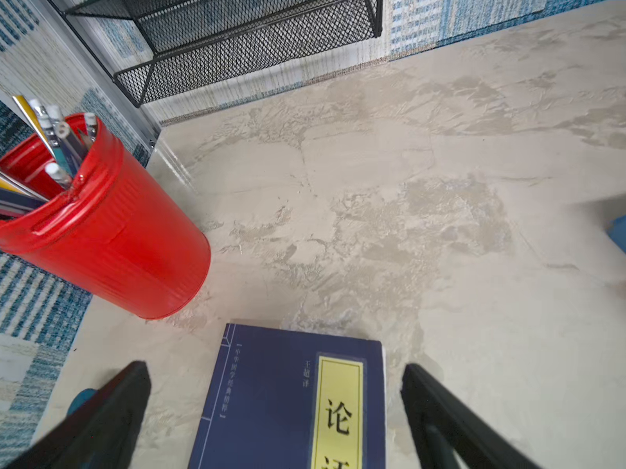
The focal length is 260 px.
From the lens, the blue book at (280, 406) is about 0.178 meters away.
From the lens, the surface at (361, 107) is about 0.343 meters away.
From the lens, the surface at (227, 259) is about 0.261 meters away.
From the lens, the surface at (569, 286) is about 0.202 meters away.
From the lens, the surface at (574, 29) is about 0.336 meters away.
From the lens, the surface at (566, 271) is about 0.207 meters away.
